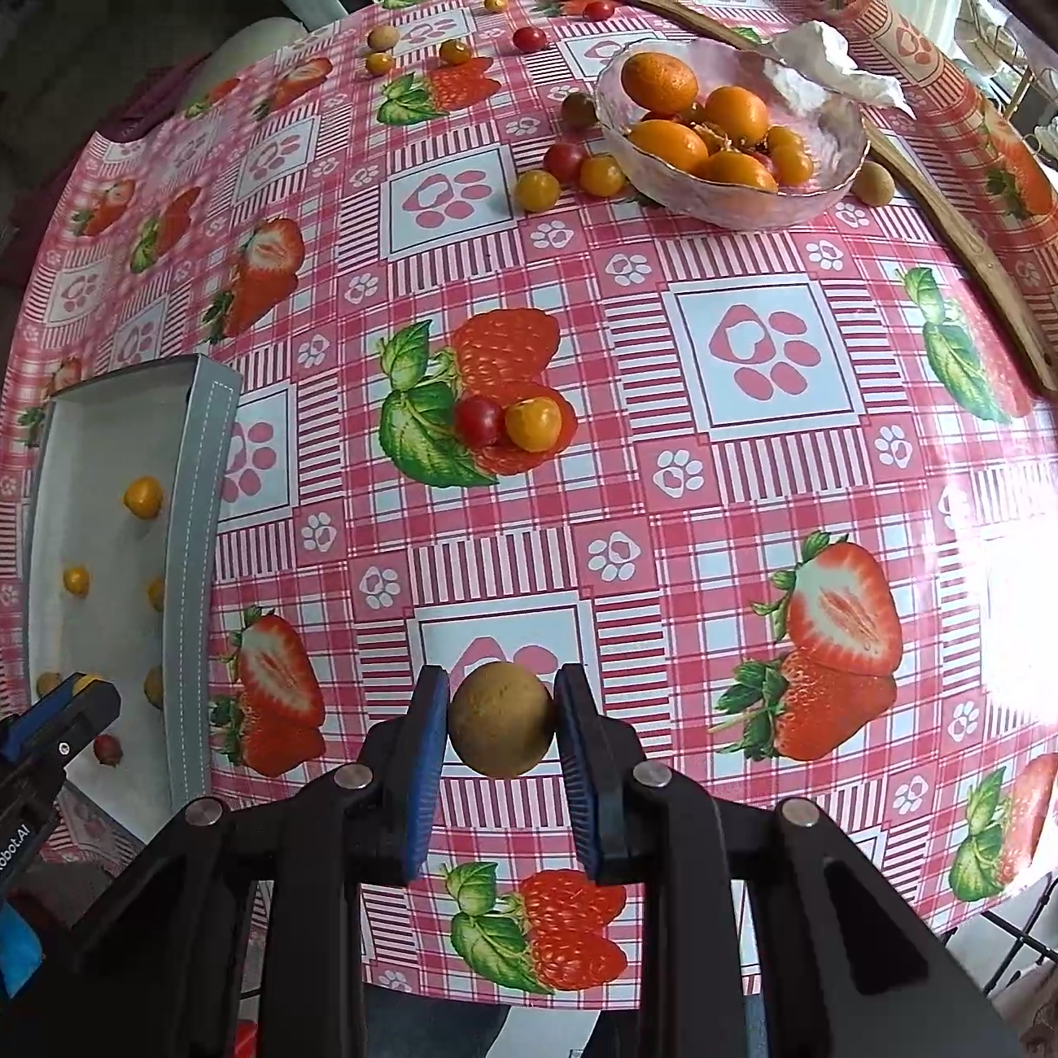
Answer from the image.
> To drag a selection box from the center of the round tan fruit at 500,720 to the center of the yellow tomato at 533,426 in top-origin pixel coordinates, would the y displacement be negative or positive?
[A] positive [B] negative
B
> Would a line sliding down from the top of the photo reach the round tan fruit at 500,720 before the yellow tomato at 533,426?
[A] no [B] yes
A
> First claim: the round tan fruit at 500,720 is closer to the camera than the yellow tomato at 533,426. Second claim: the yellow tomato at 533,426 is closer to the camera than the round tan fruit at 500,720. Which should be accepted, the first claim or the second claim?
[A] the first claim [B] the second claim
A
